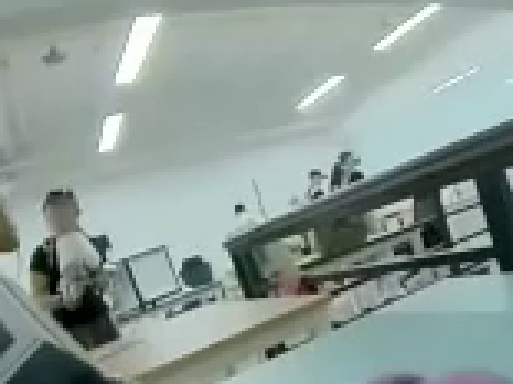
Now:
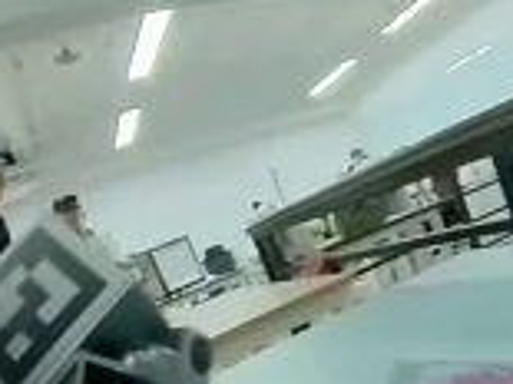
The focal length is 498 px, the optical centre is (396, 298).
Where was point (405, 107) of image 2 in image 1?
[392, 125]
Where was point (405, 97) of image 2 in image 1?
[392, 116]
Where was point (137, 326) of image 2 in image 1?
[59, 381]
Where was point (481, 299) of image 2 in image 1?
[457, 330]
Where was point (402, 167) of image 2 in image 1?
[384, 188]
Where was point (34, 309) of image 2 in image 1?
out of view
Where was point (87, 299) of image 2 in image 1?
out of view
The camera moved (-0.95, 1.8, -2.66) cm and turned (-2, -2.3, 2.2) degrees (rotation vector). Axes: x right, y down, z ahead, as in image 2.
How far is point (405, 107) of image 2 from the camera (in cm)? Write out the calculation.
In image 1: (392, 125)
Lens distortion: too large to triangulate
Depth: about 554.0 cm
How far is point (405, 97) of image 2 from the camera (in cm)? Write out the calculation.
In image 1: (392, 116)
Lens distortion: too large to triangulate
Depth: about 554.2 cm
